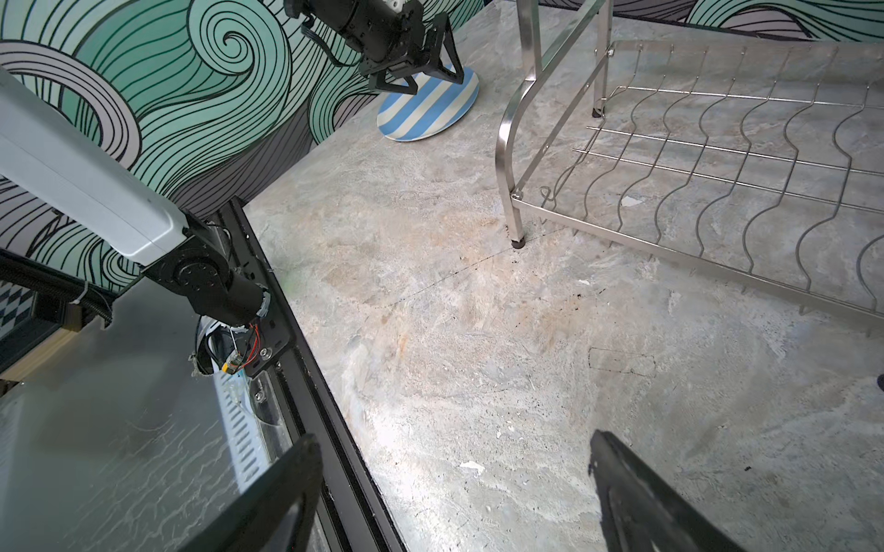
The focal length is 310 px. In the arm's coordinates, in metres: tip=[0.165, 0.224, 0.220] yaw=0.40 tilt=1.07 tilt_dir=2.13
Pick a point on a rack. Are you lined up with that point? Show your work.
Rack: at (723, 169)
Spot straight below the gripper: (523, 472)
Offset right in the picture ≈ 0.253 m
Offset up in the picture ≈ 0.265 m
Picture right, in the arm's axes = (cos(yaw), sin(yaw)) = (cos(0.40), sin(0.40)) = (0.921, 0.389)
Picture up, in the arm's axes = (-sin(yaw), cos(yaw)) = (-0.389, 0.921)
Move = offset right × picture right + offset up × picture up = 0.253 × (0.921, 0.389) + 0.265 × (-0.389, 0.921) = (0.130, 0.342) m
New position = tip + move = (0.165, 0.224) + (0.130, 0.342) = (0.295, 0.566) m
Length of the move = √(0.130² + 0.342²) = 0.366 m
Lined up (within 0.02 m)? 0.366 ≥ 0.02, so no
